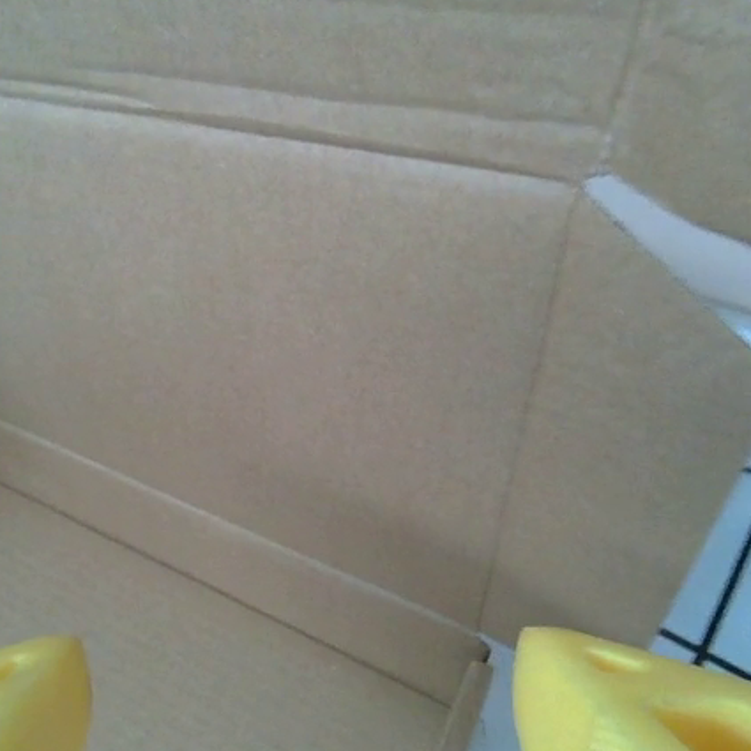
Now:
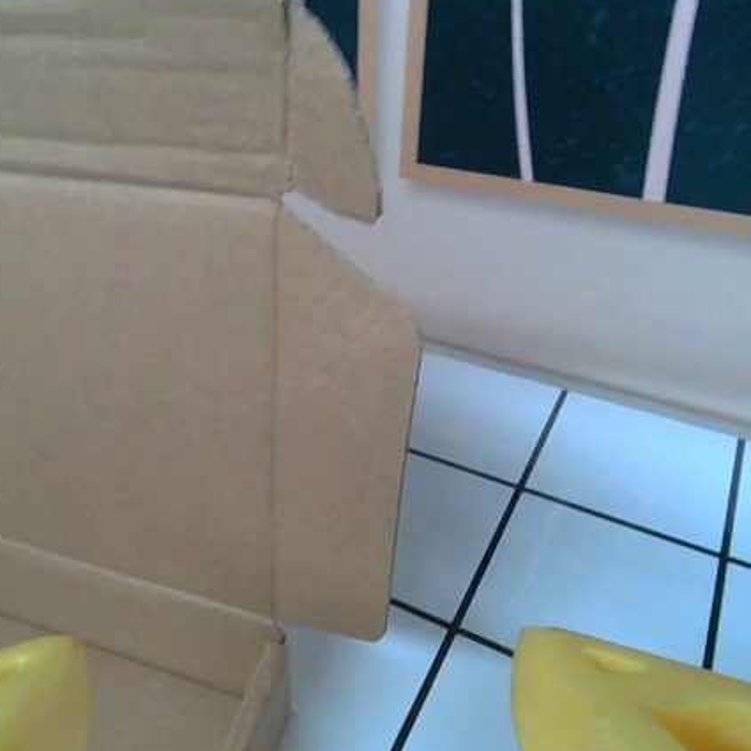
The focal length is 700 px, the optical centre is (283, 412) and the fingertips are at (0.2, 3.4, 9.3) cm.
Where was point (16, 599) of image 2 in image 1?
[194, 562]
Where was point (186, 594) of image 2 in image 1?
[379, 590]
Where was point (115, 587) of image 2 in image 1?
[299, 568]
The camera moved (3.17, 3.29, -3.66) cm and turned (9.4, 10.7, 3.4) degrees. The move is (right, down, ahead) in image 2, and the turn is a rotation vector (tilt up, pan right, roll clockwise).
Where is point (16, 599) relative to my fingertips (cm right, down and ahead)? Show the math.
In image 1: (194, 562)
Lens distortion: small
Without the rotation = (194, 562) rotated by (-9.4, -10.7, -3.4) degrees = (61, 707)
Disparity in y = 707 - 599 = 108 px
Pixels from centre = 707 - 412 = 295 px
Depth = (focal length * move down - pixels from centre * move ahead) / disparity = (700 * 3.29 - 295 * (-3.66)) / 108 = (2303 - (-1079.7)) / 108 = 3382.7 / 108 = 31.3 cm
Right of the camera ~ -12.0 cm
Down from the camera ~ 8.5 cm
From the fingertips = (right, down, depth) - fingertips = (-12.0, 8.5, 31.3) - (0.2, 3.4, 9.3) = (-12.2, 5.1, 22.0) cm
If I closed now, would that point be between the fingertips? no
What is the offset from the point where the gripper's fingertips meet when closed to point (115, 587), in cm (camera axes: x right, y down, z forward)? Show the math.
In image 1: (299, 568)
Lens distortion: small
Without the rotation = (299, 568) rotated by (-9.4, -10.7, -3.4) degrees = (178, 700)
Disparity in y = 700 - 587 = 113 px
Pixels from centre = 700 - 412 = 288 px
Depth = (focal length * move down - pixels from centre * move ahead) / disparity = (700 * 3.29 - 288 * (-3.66)) / 113 = (2303 - (-1054.08)) / 113 = 3357.08 / 113 = 29.7 cm
Right of the camera = (x - centre x) * depth / focal length = (115 - 283) * 29.7 / 700 = -7.1 cm
Down from the camera = (y - centre y) * depth / focal length = (587 - 412) * 29.7 / 700 = 7.4 cm
From the fingertips = (right, down, depth) - fingertips = (-7.1, 7.4, 29.7) - (0.2, 3.4, 9.3) = (-7.3, 4.0, 20.4) cm
If I closed now, would that point be between the fingertips? no
